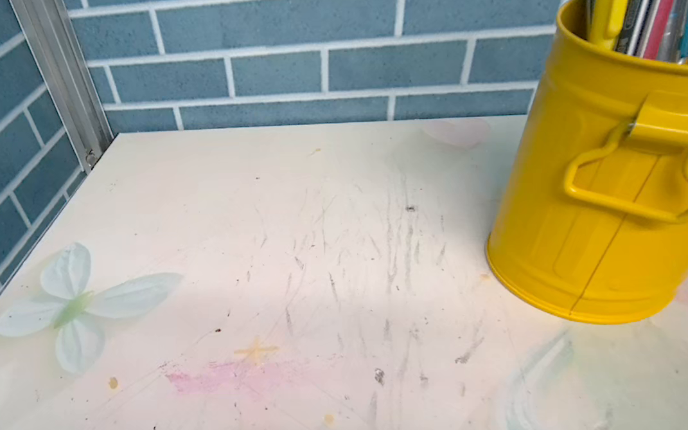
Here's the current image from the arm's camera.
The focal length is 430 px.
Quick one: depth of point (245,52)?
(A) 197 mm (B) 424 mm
B
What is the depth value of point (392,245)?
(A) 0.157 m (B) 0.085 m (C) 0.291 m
C
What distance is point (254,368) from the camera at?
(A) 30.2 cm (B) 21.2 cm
B
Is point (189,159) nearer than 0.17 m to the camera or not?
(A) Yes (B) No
B
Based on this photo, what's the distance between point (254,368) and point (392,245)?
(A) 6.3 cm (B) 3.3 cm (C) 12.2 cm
C
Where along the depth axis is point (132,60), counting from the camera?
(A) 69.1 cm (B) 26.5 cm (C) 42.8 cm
C
